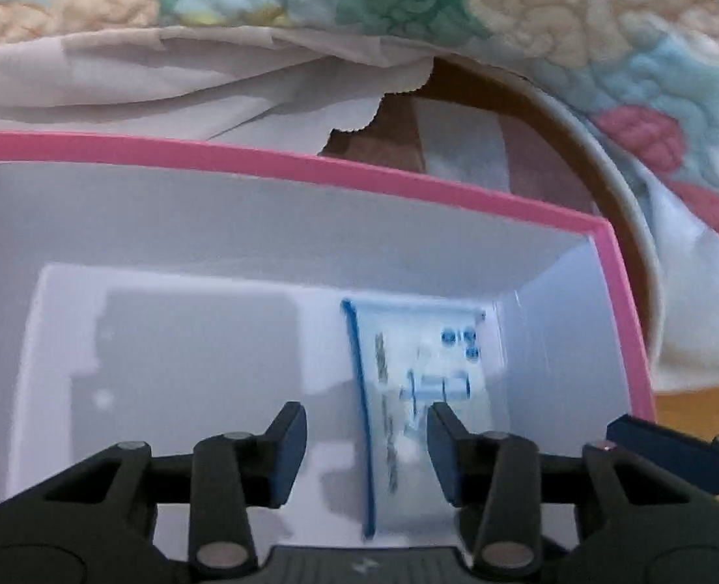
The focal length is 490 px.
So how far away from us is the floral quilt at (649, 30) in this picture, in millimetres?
124
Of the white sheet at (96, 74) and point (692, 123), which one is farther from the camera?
white sheet at (96, 74)
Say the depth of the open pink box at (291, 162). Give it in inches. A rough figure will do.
7
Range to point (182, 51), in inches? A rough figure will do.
8
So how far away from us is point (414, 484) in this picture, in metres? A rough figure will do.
0.22
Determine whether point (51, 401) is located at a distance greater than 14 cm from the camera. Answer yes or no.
Yes.
